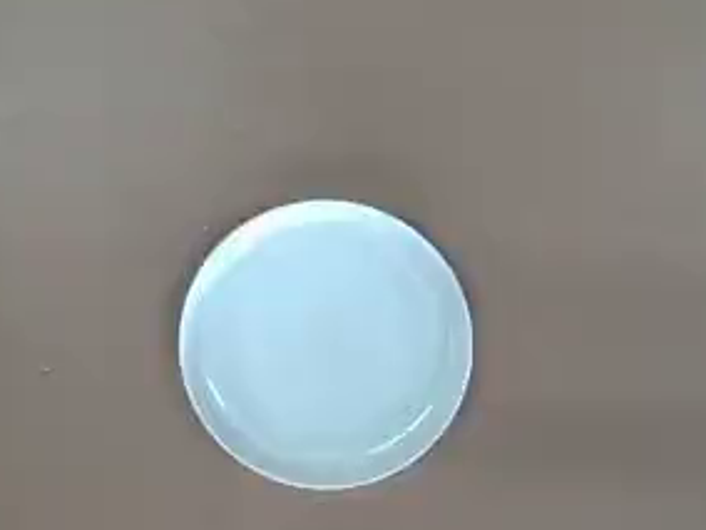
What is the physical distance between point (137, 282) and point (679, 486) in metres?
0.384

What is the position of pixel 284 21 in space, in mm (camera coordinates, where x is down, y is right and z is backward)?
(-148, -42, -608)

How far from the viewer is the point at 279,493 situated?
2.095 feet

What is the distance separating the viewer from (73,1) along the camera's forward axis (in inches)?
23.89

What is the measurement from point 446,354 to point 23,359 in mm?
276

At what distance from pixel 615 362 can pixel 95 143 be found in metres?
0.362

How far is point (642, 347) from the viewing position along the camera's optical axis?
0.629 m

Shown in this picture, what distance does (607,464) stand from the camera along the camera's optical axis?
25.07 inches

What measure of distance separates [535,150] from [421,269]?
104 millimetres

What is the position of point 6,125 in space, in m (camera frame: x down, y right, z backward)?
(-0.086, -0.218, -0.615)

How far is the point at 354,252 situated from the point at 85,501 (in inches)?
9.78

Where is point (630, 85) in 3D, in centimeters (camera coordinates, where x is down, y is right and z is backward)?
(-11.0, 17.2, -61.2)

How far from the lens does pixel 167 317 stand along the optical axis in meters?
0.627

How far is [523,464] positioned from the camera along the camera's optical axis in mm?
637

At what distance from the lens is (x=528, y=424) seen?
2.079 feet

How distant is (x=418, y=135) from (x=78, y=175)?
21.6cm

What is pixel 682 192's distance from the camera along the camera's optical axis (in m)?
0.618

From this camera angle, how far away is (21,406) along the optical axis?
0.633 m
